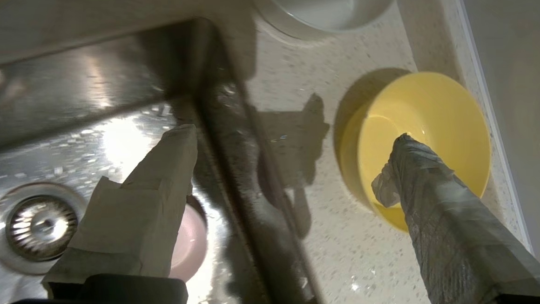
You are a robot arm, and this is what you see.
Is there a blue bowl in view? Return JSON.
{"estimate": false}
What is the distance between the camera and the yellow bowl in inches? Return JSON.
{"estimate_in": 10.9}
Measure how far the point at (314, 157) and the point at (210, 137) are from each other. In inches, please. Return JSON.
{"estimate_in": 8.5}
